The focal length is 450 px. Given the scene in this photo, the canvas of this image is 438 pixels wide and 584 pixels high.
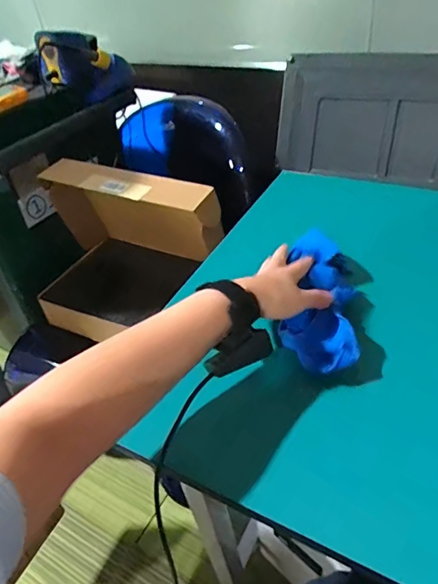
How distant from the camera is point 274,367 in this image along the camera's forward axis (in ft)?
1.612

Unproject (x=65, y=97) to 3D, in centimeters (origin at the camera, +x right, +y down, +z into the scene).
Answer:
(-43.1, -54.6, 125.3)

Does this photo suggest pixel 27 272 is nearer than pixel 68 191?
No

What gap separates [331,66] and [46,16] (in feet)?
5.869

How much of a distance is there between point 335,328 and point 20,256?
109.4 cm

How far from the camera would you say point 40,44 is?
121.8cm

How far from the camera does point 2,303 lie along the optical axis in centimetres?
145.7

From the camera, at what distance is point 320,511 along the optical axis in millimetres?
761

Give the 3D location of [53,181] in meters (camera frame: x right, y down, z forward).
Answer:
(-0.378, -0.254, 1.019)

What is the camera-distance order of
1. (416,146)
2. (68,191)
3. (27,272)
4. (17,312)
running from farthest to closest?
1. (17,312)
2. (27,272)
3. (68,191)
4. (416,146)

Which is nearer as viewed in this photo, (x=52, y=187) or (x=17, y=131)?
(x=52, y=187)

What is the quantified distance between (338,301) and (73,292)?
0.814m

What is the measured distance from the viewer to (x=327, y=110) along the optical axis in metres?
1.061

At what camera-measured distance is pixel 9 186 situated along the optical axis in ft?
3.628

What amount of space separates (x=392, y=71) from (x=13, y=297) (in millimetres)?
1265

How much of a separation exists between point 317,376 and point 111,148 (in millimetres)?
1102

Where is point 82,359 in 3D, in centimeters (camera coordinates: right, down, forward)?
(-11.1, 5.5, 36.0)

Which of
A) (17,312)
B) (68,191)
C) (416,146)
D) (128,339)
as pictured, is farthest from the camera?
(17,312)

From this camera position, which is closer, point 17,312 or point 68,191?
point 68,191

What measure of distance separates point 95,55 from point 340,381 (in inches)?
44.17

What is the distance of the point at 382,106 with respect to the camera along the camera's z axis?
1003 mm

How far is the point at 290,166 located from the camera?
1.131m

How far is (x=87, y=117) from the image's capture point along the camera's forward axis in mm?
1200
